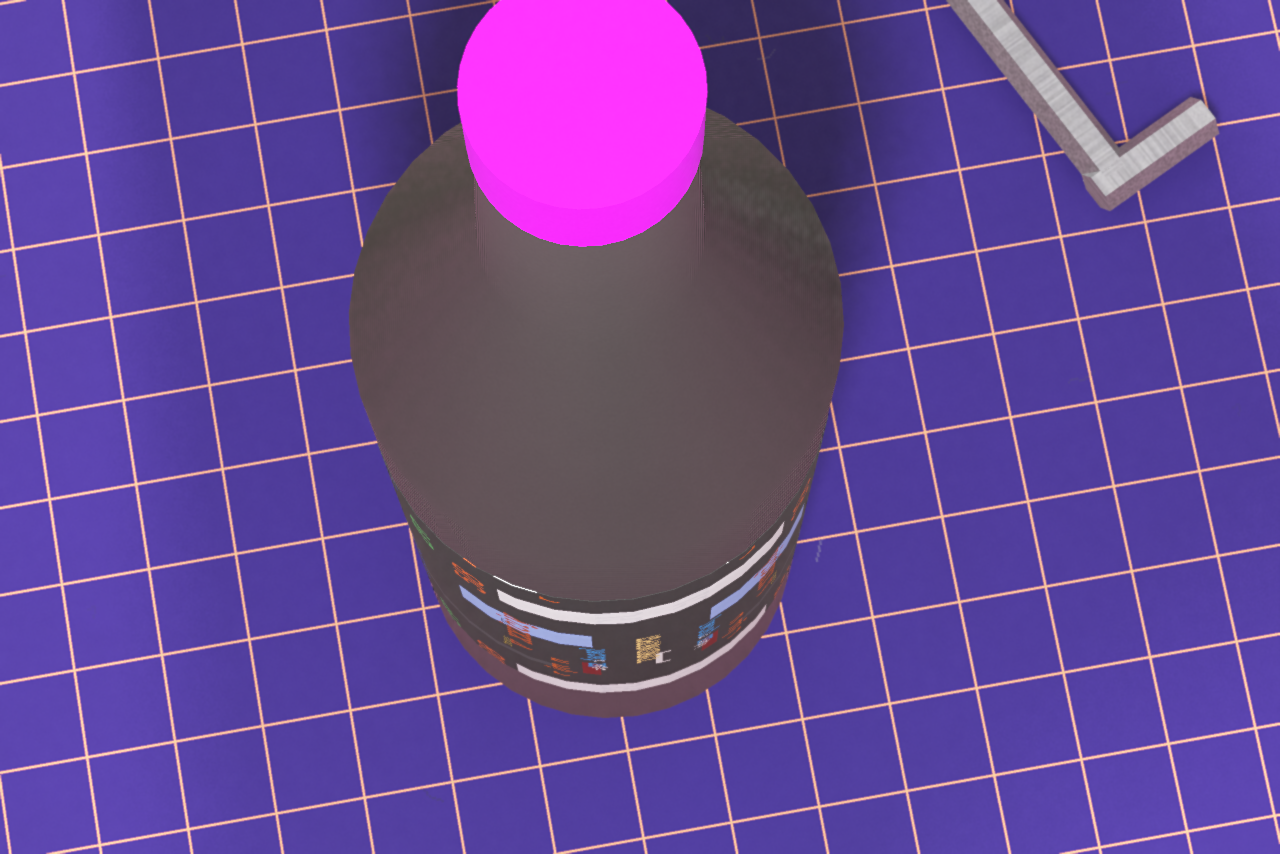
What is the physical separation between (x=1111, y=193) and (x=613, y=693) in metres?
0.153

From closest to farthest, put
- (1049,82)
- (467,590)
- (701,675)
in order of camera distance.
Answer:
(467,590) → (701,675) → (1049,82)

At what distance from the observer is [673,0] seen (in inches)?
28.68

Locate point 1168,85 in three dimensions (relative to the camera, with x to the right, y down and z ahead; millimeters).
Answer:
(112, -73, 724)

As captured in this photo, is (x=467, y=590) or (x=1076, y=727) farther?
(x=1076, y=727)

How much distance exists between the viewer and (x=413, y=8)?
728mm

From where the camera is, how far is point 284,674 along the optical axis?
69.8 centimetres

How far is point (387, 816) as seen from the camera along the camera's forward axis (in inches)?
27.25

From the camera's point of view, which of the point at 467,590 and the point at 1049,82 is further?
the point at 1049,82

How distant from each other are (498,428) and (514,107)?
0.299ft

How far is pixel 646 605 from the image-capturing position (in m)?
0.559

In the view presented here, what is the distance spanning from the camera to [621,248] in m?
0.430

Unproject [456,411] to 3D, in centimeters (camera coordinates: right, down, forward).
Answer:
(-2.7, -0.2, 49.6)

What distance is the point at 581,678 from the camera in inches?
25.23

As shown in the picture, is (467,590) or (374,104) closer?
(467,590)

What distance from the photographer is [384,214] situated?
20.51 inches

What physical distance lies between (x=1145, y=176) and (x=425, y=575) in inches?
6.77

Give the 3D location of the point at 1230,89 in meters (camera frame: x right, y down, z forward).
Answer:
(0.126, -0.072, 0.724)

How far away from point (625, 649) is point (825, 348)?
0.107 m

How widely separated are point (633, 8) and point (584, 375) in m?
0.077

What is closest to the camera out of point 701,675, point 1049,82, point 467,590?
point 467,590

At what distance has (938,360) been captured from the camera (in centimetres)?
71.2
